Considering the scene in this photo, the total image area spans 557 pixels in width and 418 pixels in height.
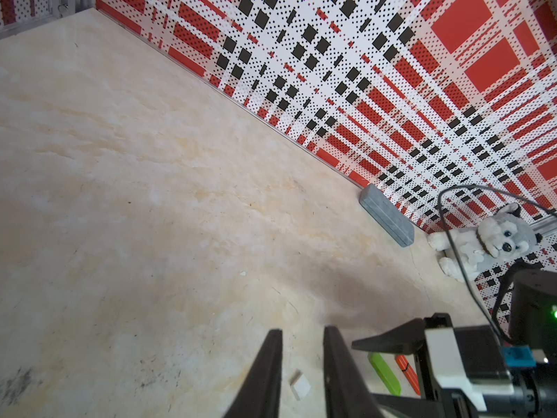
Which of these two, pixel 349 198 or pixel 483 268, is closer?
pixel 349 198

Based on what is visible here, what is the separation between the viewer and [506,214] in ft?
1.75

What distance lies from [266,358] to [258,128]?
0.45 m

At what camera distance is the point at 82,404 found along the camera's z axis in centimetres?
18.1

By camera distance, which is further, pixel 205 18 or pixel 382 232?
pixel 382 232

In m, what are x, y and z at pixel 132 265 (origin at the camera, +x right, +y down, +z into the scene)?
(-0.139, 0.051, 0.242)

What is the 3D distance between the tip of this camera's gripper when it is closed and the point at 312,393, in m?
0.23

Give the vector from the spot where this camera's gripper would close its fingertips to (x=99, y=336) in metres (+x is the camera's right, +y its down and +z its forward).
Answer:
(-0.151, 0.046, 0.109)

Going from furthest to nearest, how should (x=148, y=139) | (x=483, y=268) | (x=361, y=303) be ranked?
(x=483, y=268)
(x=361, y=303)
(x=148, y=139)

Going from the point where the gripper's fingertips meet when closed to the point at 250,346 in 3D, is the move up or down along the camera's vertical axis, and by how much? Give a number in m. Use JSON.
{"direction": "down", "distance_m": 0.088}

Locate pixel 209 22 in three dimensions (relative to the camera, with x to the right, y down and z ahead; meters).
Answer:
(-0.121, -0.310, 0.428)

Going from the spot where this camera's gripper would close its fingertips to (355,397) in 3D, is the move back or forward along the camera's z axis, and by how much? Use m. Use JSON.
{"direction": "back", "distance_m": 0.036}

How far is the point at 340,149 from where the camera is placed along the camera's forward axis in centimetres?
59.2

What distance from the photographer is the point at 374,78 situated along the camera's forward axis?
459 mm

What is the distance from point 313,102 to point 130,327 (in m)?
0.48

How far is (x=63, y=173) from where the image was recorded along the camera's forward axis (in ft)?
0.83

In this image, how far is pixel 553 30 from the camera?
13.95 inches

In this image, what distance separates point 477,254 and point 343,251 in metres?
0.42

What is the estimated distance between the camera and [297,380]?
0.26 meters

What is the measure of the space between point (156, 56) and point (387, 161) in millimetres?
545

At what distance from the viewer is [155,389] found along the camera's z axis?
0.20 meters

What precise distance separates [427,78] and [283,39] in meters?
0.29

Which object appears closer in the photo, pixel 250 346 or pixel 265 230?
pixel 250 346

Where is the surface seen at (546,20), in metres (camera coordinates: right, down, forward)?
(0.452, -0.299, 0.347)

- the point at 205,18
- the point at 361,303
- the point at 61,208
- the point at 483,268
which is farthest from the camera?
the point at 483,268

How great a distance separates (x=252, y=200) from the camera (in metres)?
0.37

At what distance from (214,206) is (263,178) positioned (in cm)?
11.2
